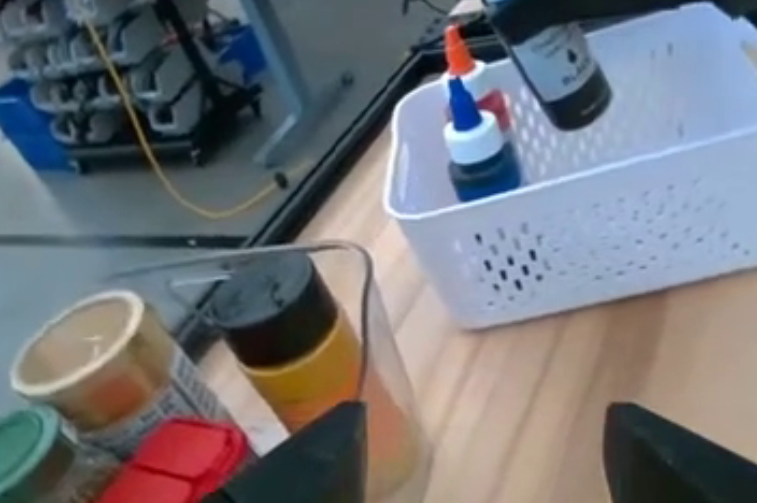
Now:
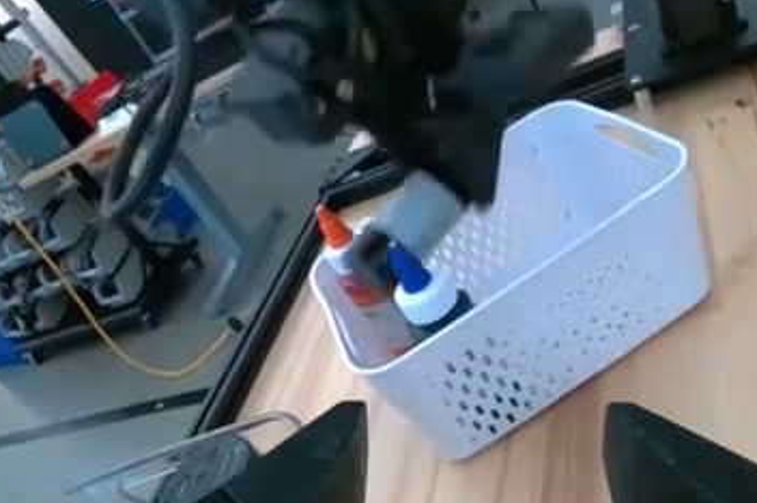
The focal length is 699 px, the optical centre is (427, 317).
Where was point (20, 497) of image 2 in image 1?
[44, 297]
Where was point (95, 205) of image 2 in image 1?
[168, 27]
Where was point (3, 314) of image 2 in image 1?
[57, 117]
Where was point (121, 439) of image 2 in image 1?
[149, 266]
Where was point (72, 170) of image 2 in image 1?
out of view
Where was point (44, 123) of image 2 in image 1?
out of view
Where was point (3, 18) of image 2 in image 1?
out of view
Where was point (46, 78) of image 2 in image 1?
out of view
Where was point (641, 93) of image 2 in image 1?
out of view
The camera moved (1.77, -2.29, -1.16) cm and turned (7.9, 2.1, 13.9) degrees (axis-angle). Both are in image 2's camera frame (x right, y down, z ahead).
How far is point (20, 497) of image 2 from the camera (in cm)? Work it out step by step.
Same point in image 1: (44, 297)
Lens distortion: small
Corrected for the turn = (44, 297) rotated by (-7.9, -2.1, -13.9) degrees = (23, 493)
Parallax in y = 493 - 497 = -4 px, too small to triangulate
Estimated depth ≈ 237.8 cm
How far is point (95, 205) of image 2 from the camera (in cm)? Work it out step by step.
Same point in image 1: (168, 27)
Lens distortion: small
Corrected for the turn = (168, 27) rotated by (-7.9, -2.1, -13.9) degrees = (100, 201)
Parallax in x = 100 - 95 = 5 px, too small to triangulate
Estimated depth ≈ 282.1 cm
